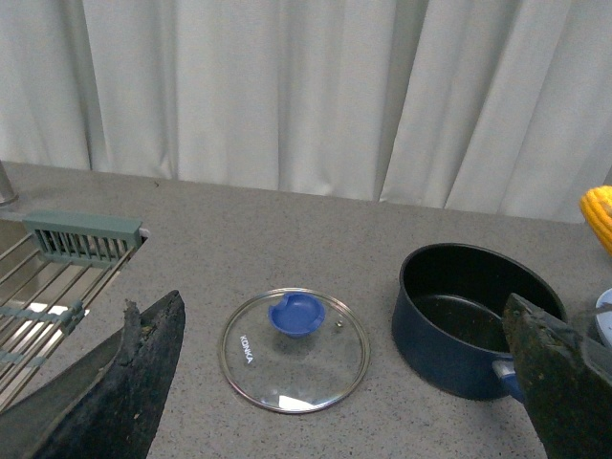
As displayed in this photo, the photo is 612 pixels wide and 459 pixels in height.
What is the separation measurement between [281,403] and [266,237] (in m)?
0.293

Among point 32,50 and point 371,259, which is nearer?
point 371,259

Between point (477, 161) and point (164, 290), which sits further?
point (477, 161)

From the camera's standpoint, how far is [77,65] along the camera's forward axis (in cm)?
67.9

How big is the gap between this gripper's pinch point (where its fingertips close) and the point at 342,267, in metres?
0.465

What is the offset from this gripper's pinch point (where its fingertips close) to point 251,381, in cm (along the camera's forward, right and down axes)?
(29.2, -6.7, 13.2)

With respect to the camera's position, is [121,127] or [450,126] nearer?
[450,126]

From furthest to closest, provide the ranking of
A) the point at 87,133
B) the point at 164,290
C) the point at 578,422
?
the point at 87,133, the point at 164,290, the point at 578,422

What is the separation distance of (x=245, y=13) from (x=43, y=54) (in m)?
0.364

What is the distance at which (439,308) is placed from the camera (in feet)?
1.625

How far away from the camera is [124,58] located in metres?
0.637

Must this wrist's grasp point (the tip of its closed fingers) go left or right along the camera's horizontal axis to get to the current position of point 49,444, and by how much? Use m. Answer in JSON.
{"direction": "left", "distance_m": 0.048}

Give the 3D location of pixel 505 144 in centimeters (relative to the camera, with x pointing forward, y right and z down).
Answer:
(64.0, 33.8, -15.3)

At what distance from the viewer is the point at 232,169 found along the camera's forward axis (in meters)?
0.737

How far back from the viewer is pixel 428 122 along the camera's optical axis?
635mm

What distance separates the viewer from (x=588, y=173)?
2.170 ft

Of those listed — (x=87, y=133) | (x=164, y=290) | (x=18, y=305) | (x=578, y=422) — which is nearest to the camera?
(x=578, y=422)

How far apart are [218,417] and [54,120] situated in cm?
66.5

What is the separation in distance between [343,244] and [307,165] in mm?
191

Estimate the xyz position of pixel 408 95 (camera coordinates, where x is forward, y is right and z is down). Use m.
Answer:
(0.610, 0.166, -0.225)

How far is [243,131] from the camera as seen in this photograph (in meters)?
0.689

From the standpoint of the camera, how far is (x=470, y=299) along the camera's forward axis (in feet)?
1.654

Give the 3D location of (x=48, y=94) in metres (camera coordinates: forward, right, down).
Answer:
(0.690, -0.469, -0.258)

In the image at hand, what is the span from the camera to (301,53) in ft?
2.017

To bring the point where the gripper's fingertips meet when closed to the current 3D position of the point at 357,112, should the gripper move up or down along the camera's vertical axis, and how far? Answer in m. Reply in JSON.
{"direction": "up", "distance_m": 0.225}

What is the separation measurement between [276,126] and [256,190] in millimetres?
133

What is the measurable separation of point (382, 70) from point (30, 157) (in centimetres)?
72.2
